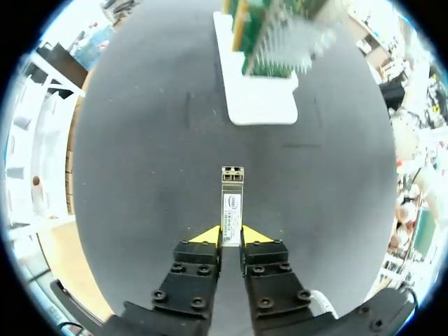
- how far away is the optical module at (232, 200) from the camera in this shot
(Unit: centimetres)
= 10.0
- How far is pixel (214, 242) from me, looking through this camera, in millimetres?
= 87
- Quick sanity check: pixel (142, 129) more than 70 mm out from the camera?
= yes
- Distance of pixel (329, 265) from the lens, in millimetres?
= 149
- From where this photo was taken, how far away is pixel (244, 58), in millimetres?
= 99
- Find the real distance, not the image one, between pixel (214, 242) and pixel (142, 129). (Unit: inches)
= 5.3
